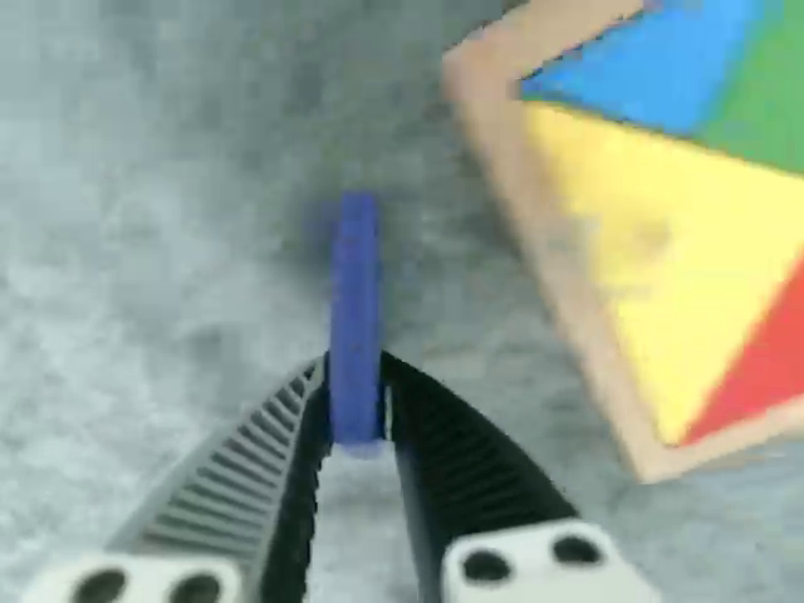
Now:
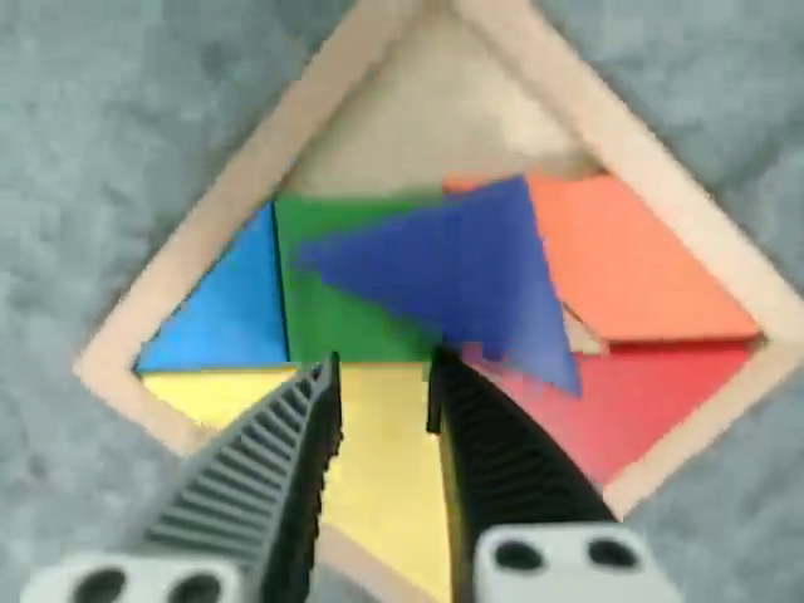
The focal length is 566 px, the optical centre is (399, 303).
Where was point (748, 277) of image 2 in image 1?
out of view
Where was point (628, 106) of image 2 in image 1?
out of view
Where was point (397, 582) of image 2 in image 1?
[648, 412]
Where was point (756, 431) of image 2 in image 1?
out of view
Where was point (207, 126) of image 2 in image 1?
out of view
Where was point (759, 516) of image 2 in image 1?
out of view
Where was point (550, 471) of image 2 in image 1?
on the gripper
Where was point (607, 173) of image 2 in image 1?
out of view
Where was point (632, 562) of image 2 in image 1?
on the gripper
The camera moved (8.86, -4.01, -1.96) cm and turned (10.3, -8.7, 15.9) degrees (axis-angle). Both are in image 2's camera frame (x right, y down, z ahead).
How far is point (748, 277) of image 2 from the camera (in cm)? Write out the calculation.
In image 1: out of view, so can't triangulate
Depth ≈ 12.0 cm
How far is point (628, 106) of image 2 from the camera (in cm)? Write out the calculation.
In image 1: out of view, so can't triangulate
Depth ≈ 12.1 cm
